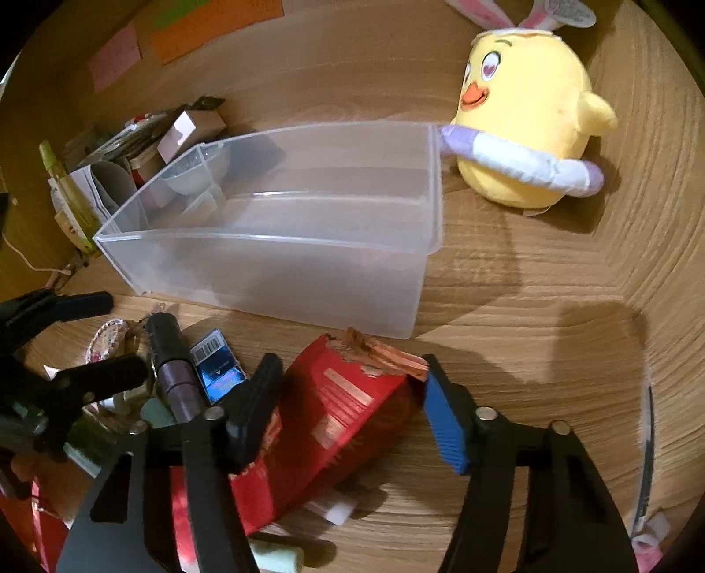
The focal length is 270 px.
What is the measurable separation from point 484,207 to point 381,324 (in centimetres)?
16.6

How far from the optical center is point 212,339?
16.0 centimetres

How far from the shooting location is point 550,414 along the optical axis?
0.105 m

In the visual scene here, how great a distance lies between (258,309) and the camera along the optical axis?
16.8 cm

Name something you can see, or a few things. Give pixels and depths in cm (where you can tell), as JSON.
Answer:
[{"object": "clear plastic bin", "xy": [287, 246]}, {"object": "yellow chick plush", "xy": [528, 128], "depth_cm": 13.2}, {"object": "green bottle", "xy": [66, 198]}, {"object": "dark tube", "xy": [172, 370], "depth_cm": 12.9}, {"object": "small bowl", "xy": [193, 176], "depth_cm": 25.0}, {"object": "blue barcoded packet", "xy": [218, 366], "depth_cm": 14.6}]

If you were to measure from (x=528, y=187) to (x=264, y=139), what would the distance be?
236 mm

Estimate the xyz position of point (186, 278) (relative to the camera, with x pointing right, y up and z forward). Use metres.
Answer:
(-0.109, 0.010, 0.161)

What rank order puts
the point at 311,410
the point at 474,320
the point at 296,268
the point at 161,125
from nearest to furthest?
the point at 311,410, the point at 296,268, the point at 474,320, the point at 161,125

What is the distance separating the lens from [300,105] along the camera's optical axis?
11.13 inches

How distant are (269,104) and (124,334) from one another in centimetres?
31.4

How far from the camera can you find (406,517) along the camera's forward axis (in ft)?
0.293

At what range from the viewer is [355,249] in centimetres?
10.1

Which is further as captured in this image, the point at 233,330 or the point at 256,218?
the point at 256,218

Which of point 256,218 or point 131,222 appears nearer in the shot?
point 131,222

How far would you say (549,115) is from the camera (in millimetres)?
119

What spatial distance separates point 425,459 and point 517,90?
239 millimetres

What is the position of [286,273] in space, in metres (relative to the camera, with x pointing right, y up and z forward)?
(-0.029, 0.009, 0.127)

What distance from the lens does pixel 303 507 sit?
0.097 metres
